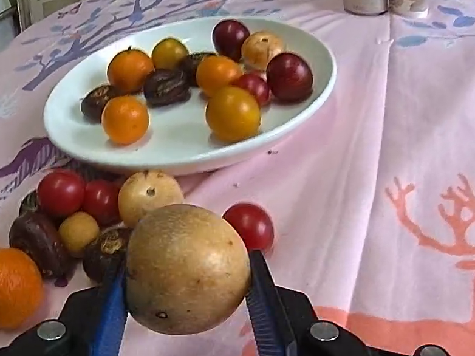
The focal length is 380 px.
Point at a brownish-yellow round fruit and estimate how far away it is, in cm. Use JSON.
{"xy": [187, 263], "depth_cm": 10.4}
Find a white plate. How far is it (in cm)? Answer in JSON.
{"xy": [187, 133], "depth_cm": 29.2}
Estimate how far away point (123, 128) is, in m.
0.280
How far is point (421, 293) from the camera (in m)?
0.153
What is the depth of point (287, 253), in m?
0.195
